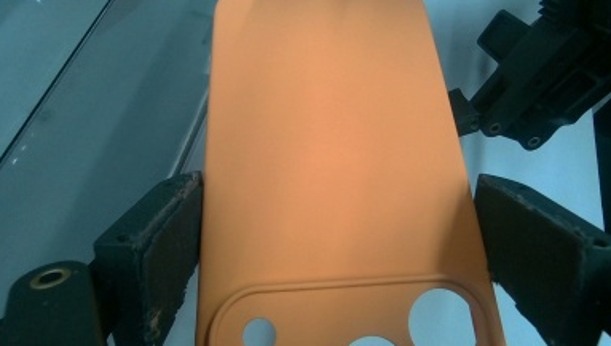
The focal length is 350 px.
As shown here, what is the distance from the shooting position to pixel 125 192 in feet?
0.566

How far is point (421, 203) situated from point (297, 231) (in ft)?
0.102

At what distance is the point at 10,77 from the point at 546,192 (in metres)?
0.308

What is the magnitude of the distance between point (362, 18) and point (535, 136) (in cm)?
10.1

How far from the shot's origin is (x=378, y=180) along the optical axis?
0.086m

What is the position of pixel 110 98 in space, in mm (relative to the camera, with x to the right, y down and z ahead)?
(-108, -42, 192)

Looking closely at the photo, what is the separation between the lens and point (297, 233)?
0.081 metres

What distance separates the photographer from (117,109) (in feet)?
0.622

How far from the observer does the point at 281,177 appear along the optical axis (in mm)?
86

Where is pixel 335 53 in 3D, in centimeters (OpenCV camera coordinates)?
(0.9, -3.5, 10.1)

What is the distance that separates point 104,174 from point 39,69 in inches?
3.14

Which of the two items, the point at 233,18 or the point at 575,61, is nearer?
the point at 233,18

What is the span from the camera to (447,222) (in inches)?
3.26

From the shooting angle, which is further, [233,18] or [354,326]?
[233,18]

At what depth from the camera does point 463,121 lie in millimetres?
149

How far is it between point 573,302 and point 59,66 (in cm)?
24.7

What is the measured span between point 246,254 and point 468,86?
194 millimetres

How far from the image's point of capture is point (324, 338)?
72 mm

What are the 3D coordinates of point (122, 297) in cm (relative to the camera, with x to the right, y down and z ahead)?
(-3.3, 2.2, 6.2)

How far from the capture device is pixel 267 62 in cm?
9.9

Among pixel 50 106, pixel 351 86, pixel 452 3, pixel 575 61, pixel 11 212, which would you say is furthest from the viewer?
pixel 452 3

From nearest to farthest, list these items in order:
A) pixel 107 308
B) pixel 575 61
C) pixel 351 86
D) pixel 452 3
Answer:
pixel 107 308 → pixel 351 86 → pixel 575 61 → pixel 452 3
